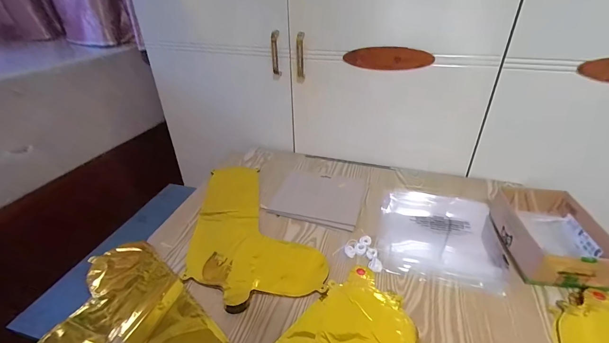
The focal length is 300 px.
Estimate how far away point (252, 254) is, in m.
0.602
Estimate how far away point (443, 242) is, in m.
0.595
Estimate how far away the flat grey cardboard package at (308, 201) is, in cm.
68.1
